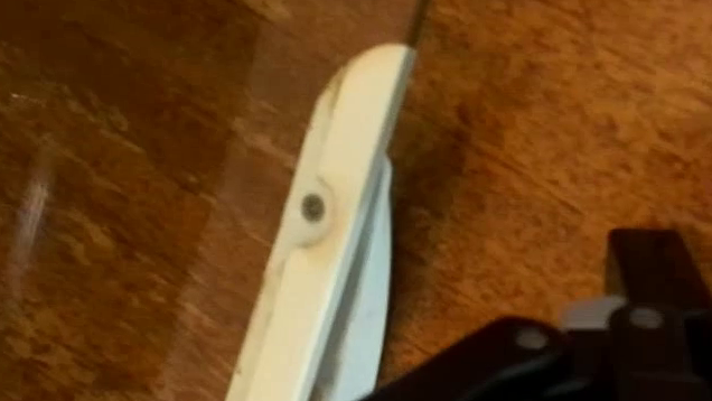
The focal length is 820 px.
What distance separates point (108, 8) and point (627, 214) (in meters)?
0.149

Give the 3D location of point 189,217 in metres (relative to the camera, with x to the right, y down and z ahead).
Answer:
(-0.042, 0.004, 0.222)

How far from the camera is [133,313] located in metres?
0.230

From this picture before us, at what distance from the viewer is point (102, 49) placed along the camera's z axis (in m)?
0.235

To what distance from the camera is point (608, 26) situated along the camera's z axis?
173 millimetres

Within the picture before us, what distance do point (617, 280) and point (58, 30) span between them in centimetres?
17.1

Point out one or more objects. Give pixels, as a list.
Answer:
- lowered glass door (94, 159)

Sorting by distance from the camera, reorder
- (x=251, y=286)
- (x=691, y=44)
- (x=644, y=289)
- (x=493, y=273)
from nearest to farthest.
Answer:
(x=644, y=289)
(x=691, y=44)
(x=493, y=273)
(x=251, y=286)

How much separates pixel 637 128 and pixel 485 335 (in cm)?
7.5

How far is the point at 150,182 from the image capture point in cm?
22.8

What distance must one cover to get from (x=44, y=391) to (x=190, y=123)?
3.44 inches

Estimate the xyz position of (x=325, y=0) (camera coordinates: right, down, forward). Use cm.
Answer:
(-0.7, -4.9, 20.4)

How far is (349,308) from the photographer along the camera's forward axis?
6.56 inches

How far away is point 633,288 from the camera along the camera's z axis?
0.135 metres

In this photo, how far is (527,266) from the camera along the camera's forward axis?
0.182 metres

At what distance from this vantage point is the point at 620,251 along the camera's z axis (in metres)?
0.149

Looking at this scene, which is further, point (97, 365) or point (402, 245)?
point (97, 365)

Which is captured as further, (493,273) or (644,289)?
(493,273)
